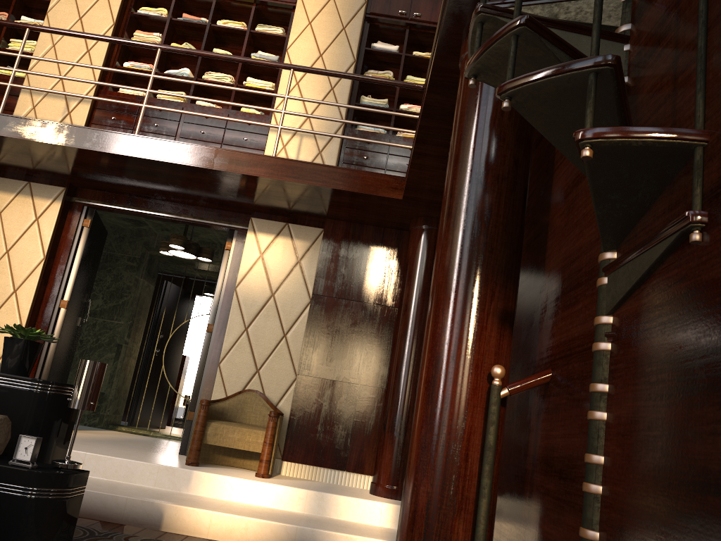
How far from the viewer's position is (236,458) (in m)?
4.41

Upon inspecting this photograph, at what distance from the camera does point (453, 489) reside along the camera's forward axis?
1.93 metres

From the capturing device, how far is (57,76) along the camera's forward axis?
4.43 meters

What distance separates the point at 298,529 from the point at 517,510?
5.13ft

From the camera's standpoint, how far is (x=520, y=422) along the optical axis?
7.24 ft

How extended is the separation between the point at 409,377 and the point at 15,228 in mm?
3276

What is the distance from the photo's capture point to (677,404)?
1.16m

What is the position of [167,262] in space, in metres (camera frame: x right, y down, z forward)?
(-2.11, -0.09, 6.82)

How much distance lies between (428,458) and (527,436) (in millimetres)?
364

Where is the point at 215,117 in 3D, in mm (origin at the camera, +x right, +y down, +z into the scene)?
(-1016, -1070, 4383)

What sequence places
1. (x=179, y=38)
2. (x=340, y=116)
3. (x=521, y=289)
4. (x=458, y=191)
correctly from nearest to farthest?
(x=458, y=191) < (x=521, y=289) < (x=340, y=116) < (x=179, y=38)

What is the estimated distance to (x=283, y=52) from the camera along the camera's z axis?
544 cm

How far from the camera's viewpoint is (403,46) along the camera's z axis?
18.9 feet

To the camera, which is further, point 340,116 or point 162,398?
point 162,398

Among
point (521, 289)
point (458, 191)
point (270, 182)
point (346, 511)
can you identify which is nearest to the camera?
point (458, 191)

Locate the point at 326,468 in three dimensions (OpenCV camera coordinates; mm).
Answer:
(-242, 1403, 4421)

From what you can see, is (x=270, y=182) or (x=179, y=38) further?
(x=179, y=38)

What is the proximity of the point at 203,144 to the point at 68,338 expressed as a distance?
6.44 feet

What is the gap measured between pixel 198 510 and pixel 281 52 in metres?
4.08

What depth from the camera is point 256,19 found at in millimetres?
5671

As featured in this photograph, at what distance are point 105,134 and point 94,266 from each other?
1.70 metres

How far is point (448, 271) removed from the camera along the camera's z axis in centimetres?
215

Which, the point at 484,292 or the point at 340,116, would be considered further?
the point at 340,116
